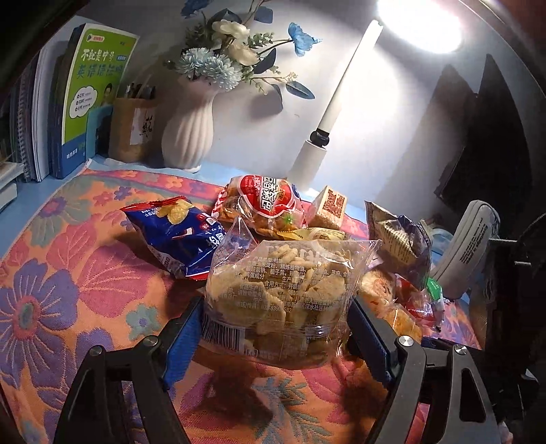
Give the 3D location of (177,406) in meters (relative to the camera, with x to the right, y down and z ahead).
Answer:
(-0.058, 0.099, 0.087)

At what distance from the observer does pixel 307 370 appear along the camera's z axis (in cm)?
14.0

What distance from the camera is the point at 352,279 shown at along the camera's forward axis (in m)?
0.095

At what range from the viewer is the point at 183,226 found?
0.160 m

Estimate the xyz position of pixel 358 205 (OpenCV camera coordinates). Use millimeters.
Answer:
(229, -99, 531)

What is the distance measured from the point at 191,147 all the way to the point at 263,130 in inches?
6.36

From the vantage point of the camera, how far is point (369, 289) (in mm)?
198

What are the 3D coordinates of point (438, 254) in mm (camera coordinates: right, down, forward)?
(560, 45, 557)

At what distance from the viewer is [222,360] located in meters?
0.125

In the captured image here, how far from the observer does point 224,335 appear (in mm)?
97

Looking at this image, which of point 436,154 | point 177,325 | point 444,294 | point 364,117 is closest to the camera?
point 177,325

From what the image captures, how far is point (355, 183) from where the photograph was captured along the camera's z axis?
48.9 cm

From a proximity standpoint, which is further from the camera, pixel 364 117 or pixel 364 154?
pixel 364 154

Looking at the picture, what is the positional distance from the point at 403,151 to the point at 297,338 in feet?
1.816

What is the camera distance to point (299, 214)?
24.9 centimetres

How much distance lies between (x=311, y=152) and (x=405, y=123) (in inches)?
11.66

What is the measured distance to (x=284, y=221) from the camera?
0.240 meters

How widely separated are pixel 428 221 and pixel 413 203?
4.45 inches

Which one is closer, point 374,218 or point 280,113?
point 374,218

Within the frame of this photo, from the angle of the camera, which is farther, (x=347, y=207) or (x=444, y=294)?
(x=347, y=207)

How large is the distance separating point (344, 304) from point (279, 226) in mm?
157

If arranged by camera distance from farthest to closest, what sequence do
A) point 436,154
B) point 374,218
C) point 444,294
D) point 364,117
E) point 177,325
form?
point 436,154
point 364,117
point 444,294
point 374,218
point 177,325

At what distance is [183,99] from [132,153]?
134 mm
